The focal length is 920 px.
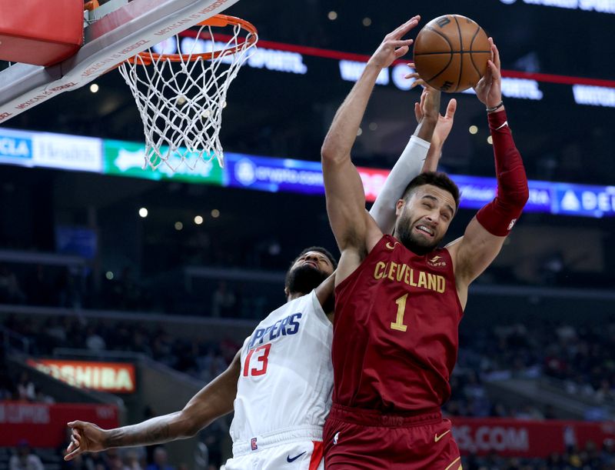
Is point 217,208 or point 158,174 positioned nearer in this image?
point 158,174

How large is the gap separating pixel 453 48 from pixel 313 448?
5.24 feet

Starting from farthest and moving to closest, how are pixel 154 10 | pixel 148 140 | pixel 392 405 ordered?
pixel 148 140, pixel 154 10, pixel 392 405

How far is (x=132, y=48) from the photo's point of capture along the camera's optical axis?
13.8 feet

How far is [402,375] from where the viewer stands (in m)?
3.12

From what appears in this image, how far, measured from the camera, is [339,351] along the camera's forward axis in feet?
10.6

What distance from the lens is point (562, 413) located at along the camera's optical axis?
63.8 feet

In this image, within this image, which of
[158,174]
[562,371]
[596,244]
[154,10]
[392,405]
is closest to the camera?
[392,405]

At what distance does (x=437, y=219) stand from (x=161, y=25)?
61.8 inches

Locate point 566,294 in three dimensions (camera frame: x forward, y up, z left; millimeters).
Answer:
(26000, -1676, -7323)

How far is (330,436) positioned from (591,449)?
45.0 feet

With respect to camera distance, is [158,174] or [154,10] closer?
[154,10]

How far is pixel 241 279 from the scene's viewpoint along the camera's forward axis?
23.4 meters

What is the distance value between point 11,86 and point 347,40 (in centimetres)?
1618

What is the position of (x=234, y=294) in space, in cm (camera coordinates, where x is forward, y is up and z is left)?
(2228, -144, 178)

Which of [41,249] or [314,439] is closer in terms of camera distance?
[314,439]

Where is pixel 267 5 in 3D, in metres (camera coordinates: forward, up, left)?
(21.61, 5.39, 0.95)

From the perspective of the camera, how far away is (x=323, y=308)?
11.8 feet

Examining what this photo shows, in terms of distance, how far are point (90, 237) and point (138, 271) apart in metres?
1.54

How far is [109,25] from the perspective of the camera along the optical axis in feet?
13.9

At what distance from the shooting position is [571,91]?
18.2 m

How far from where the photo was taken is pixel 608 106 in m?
18.3

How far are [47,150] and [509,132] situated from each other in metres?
14.5
